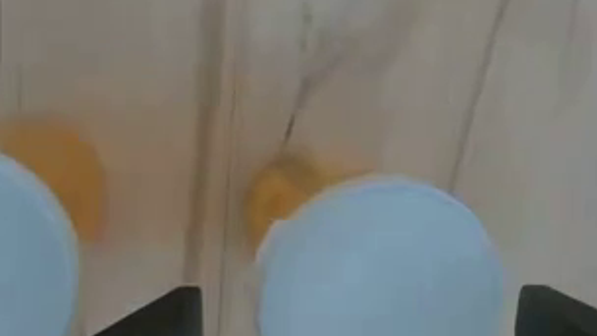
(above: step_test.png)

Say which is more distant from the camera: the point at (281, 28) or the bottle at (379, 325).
The point at (281, 28).

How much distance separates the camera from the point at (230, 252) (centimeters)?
About 17.2cm.

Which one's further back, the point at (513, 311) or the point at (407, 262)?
The point at (513, 311).

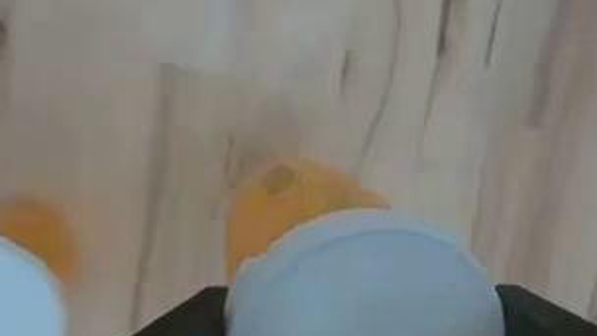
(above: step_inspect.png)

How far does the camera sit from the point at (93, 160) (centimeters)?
About 22.2cm.

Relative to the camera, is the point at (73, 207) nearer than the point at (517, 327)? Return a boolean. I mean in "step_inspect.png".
False

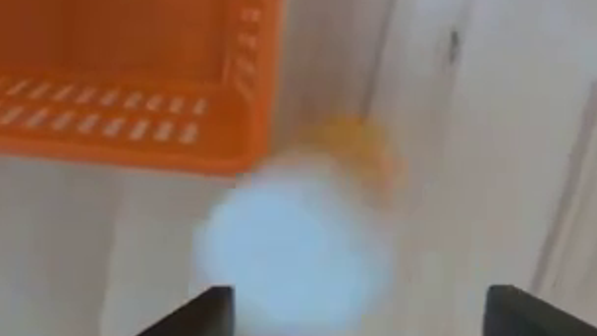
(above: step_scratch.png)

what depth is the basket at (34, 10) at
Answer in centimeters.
About 20.8cm.

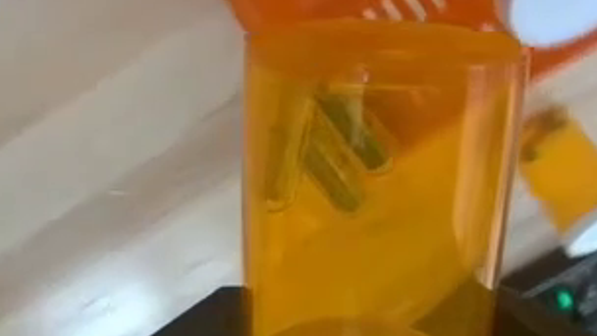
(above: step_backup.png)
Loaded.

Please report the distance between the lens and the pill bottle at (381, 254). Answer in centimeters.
About 8.2cm.

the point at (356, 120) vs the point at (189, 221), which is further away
The point at (189, 221).

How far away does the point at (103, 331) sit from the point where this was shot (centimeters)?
About 33.2cm.

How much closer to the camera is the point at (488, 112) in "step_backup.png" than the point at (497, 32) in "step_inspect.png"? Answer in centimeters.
16.9cm.

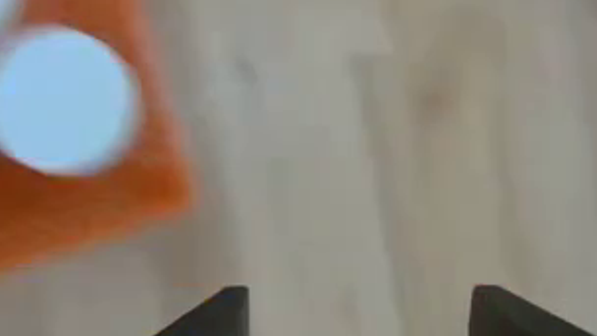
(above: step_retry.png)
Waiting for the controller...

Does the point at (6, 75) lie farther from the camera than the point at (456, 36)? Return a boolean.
False

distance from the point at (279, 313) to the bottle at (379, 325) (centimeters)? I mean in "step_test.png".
About 1.7cm.

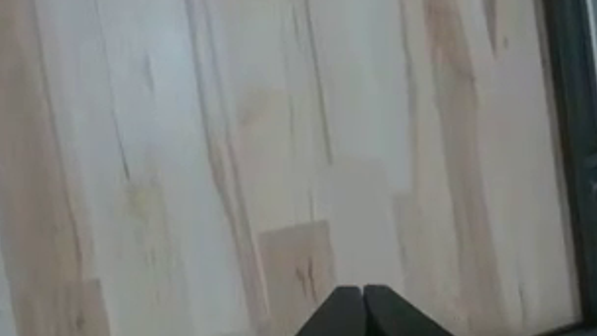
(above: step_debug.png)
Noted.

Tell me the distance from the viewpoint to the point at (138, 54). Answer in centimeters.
About 34.1cm.

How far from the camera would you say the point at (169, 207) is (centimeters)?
About 34.3cm.

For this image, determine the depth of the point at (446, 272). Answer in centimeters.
About 40.6cm.

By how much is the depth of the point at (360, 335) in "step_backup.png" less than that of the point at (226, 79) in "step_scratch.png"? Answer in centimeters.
13.3cm.

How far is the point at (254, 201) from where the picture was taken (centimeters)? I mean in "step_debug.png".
About 36.1cm.

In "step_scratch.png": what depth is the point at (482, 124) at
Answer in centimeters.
About 22.6cm.

